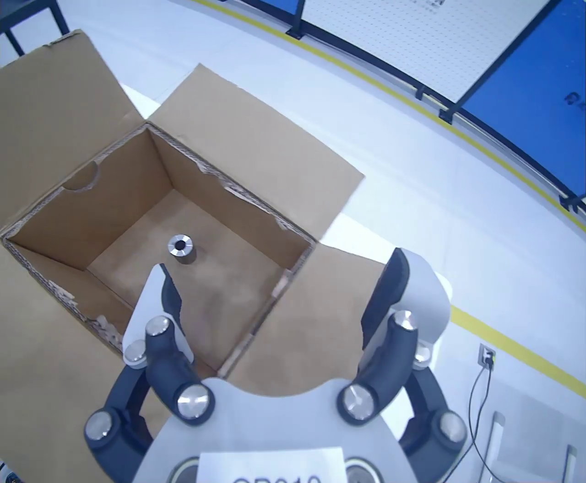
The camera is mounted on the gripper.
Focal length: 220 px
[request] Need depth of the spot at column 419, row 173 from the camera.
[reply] About 1.55 metres.
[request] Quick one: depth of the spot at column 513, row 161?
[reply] About 1.85 metres.
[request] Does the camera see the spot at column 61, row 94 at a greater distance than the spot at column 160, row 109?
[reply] No.
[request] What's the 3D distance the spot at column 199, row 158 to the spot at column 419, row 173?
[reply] About 1.69 metres.
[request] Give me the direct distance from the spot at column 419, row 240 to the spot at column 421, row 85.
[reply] About 1.45 metres.
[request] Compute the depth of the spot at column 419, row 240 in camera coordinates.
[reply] About 1.32 metres.
